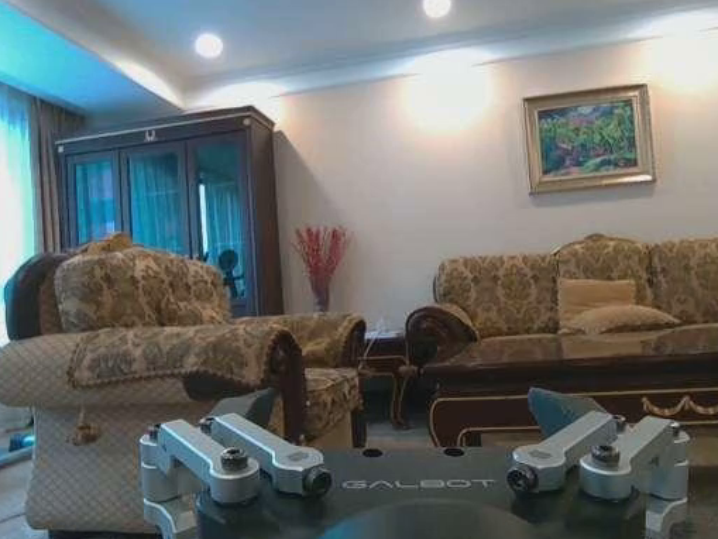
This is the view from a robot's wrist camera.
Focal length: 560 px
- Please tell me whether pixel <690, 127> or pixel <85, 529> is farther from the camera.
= pixel <690, 127>
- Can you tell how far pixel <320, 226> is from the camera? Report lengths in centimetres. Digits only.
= 404
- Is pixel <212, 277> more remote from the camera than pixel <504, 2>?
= Nope.
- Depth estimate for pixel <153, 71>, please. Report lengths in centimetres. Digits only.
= 394
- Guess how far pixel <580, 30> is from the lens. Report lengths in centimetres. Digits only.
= 367
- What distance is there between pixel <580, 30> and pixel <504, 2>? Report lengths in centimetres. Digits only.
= 60
